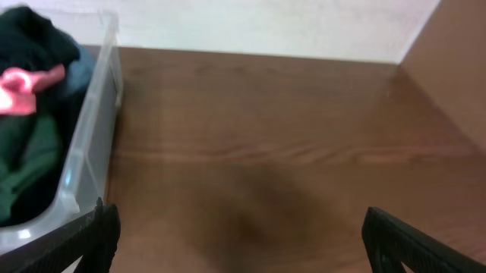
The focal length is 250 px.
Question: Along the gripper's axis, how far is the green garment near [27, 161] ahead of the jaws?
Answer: 5.1 inches

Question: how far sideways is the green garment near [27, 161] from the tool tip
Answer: left: 8.1 inches

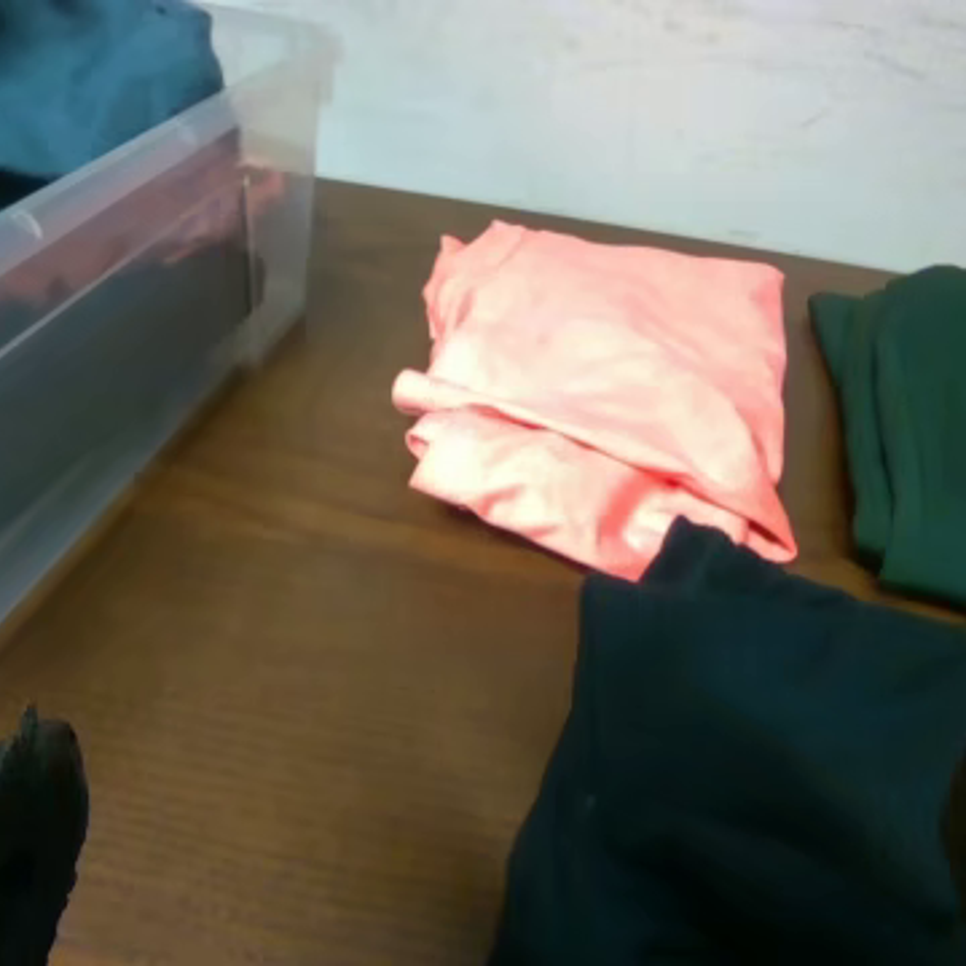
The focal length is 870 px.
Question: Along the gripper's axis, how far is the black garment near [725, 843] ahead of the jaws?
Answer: 3.6 inches

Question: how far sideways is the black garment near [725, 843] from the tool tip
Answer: right: 2.1 inches

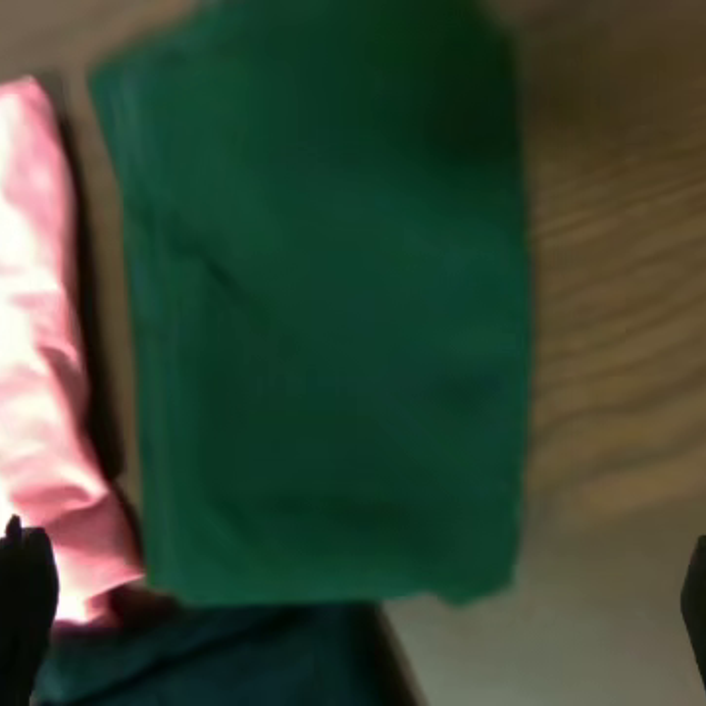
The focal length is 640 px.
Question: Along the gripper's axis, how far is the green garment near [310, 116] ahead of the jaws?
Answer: 8.0 inches

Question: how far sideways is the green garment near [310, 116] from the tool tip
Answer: left: 1.0 inches

